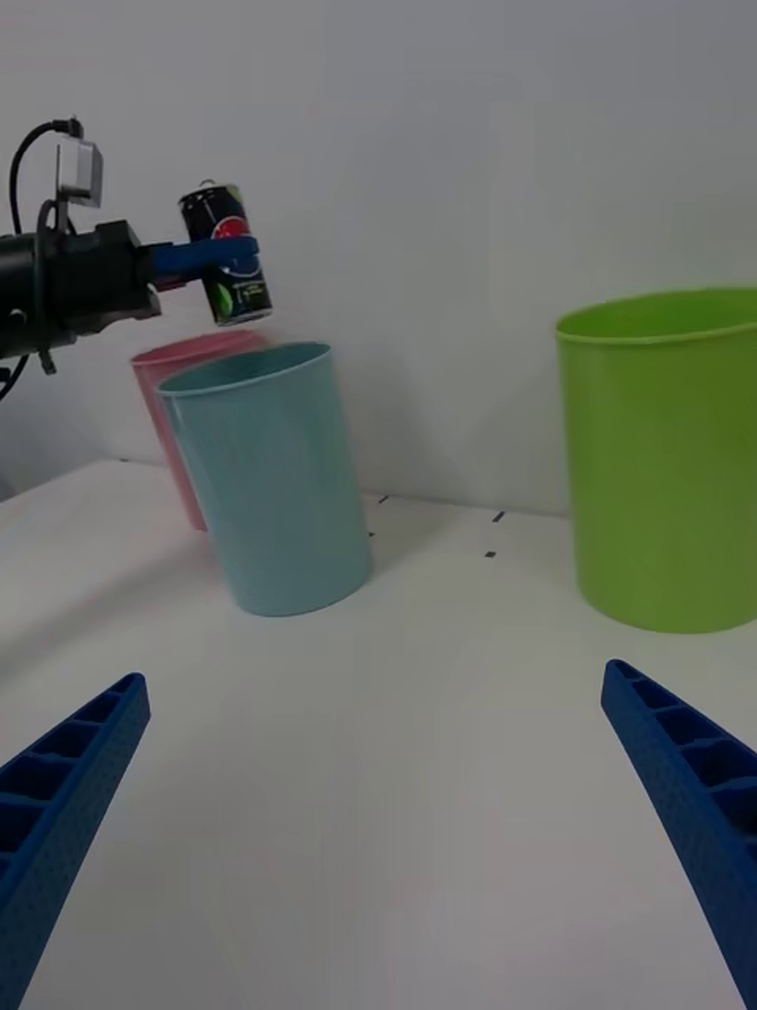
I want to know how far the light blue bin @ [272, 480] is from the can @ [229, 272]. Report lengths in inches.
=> about 6.4 in
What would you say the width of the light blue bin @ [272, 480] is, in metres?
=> about 0.139 m
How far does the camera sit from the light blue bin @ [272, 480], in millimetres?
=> about 515 mm
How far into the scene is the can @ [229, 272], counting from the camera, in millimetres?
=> about 450 mm
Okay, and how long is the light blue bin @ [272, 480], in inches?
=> about 10.2 in
